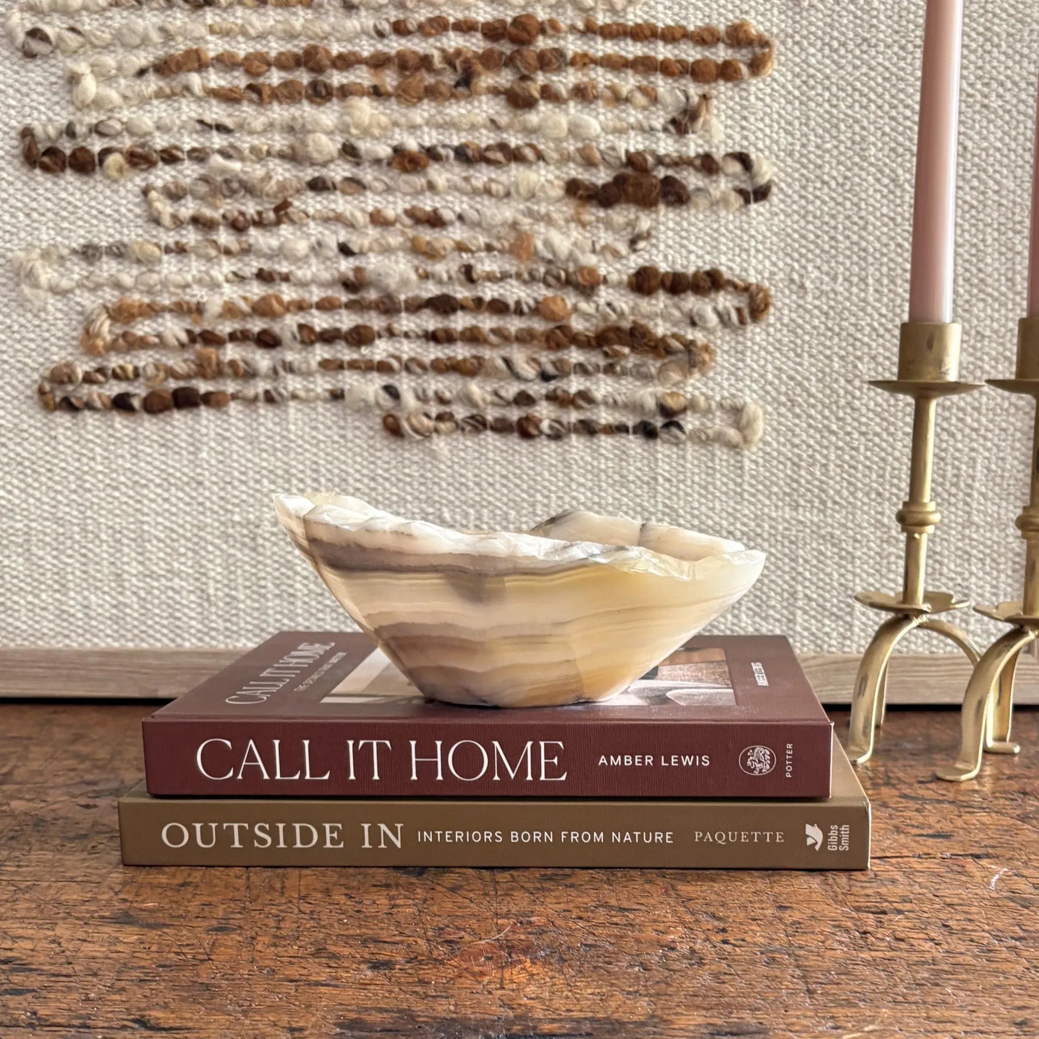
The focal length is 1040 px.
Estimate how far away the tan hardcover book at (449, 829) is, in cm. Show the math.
Edge pixels: (118, 829), (868, 833)
Actual size: about 30.5 cm
Size in pixels = sqrt((868 - 118)^2 + (833 - 829)^2) = 750 px
Depth = focal length * actual size / size in pixels = 1040 * 30.5 / 750 = 42.3 cm
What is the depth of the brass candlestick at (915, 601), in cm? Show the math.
Edge pixels: (904, 323), (881, 722)
Actual size: about 20.2 cm
Size in pixels = sqrt((904 - 881)^2 + (722 - 323)^2) = 400 px
Depth = focal length * actual size / size in pixels = 1040 * 20.2 / 400 = 52.5 cm
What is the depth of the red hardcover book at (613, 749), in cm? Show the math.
Edge pixels: (141, 723), (831, 723)
Actual size: about 28.1 cm
Size in pixels = 831 - 141 = 690 px
Depth = focal length * actual size / size in pixels = 1040 * 28.1 / 690 = 42.4 cm
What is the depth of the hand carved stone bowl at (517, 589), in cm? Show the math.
Edge pixels: (284, 528), (763, 558)
Actual size: about 19.6 cm
Size in pixels = sqrt((763 - 284)^2 + (558 - 528)^2) = 480 px
Depth = focal length * actual size / size in pixels = 1040 * 19.6 / 480 = 42.5 cm
